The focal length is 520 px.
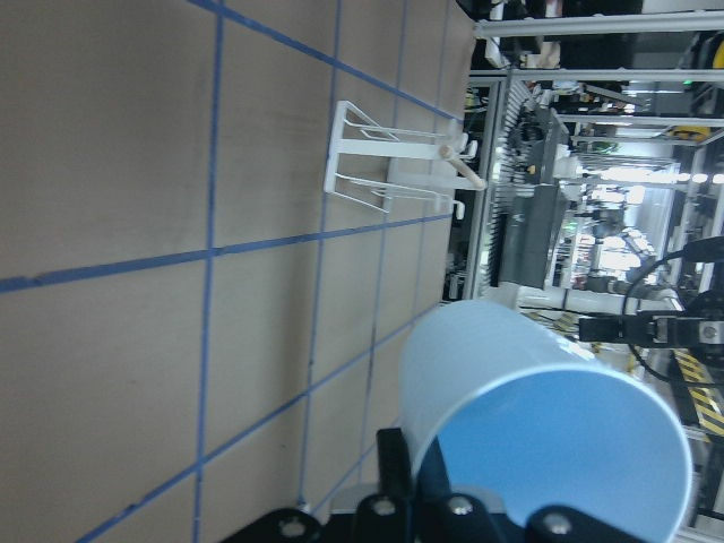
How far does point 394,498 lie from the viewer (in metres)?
0.116

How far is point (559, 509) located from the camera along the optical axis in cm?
10.7

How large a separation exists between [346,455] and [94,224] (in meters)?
0.707

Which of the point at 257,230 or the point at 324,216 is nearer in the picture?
the point at 257,230

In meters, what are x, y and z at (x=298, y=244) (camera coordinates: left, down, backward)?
(0.090, -0.039, -0.705)

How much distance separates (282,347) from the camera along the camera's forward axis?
0.710 metres

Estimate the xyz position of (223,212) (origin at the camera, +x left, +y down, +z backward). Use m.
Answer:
(0.150, -0.065, -0.554)

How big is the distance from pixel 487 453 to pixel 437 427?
8.5 cm

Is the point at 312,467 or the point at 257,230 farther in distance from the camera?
the point at 312,467

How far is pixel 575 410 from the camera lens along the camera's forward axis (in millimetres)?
187

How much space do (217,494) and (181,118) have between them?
0.433 m

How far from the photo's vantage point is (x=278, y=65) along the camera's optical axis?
0.602m

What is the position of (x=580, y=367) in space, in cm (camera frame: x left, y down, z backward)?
(-5.7, 2.5, -13.9)

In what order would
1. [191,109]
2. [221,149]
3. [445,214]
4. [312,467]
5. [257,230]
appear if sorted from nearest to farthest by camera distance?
[191,109] → [221,149] → [257,230] → [312,467] → [445,214]

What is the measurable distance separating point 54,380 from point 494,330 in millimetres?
370

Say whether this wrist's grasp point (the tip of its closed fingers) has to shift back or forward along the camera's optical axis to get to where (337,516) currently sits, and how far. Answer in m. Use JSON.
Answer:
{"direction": "back", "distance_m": 0.043}

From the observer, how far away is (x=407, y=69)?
3.146 ft

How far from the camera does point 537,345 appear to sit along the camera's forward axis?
0.152 meters

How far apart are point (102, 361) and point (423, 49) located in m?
0.834

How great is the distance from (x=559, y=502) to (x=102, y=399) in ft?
1.293

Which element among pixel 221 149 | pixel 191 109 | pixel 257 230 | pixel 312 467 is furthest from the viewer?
pixel 312 467

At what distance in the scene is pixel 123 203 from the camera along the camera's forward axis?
437 millimetres

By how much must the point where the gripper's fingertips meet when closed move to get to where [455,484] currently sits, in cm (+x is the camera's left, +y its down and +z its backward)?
(-1.9, 1.7, -2.5)

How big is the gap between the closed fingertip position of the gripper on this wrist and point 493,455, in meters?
0.060

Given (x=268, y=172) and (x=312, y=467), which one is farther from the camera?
(x=312, y=467)

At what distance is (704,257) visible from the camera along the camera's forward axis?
49.5 centimetres

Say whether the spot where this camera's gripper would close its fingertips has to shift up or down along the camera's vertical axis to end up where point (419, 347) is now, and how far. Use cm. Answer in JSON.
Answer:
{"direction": "up", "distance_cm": 3.0}
